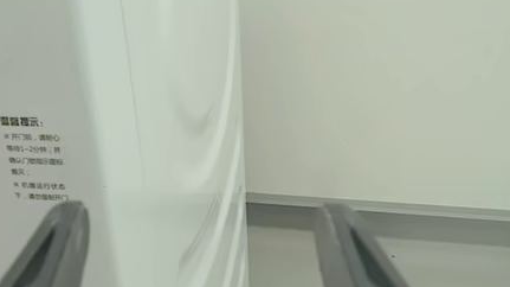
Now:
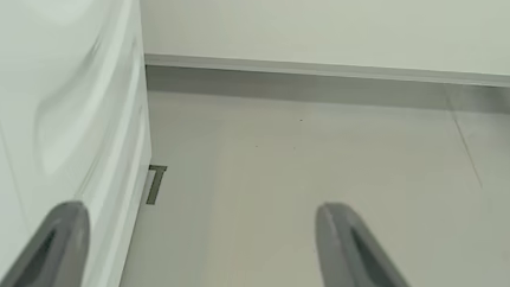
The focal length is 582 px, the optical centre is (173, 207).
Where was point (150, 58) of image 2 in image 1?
[251, 196]
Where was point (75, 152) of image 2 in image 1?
out of view
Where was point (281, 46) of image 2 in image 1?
[371, 187]
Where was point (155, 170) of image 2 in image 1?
out of view
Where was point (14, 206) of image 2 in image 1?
out of view
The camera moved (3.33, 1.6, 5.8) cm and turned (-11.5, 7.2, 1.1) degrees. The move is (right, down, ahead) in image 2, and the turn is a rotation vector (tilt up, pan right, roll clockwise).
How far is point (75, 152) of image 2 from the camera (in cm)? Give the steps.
Match in image 1: out of view, so can't triangulate
Estimated depth ≈ 43.0 cm
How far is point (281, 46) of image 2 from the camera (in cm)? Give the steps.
Match in image 1: (371, 187)
Lens distortion: small
Without the rotation = (371, 187) rotated by (11.5, -7.2, -1.1) degrees = (295, 67)
Shift in y = 67 - 46 = 21 px
Pixels from centre = 67 - 207 = -140 px
Depth = (focal length · move down - pixels from centre · move ahead) / shift = (582 · 1.6 - (-140) · 5.8) / 21 = (931.2 - (-812)) / 21 = 1743.2 / 21 = 83.0 cm
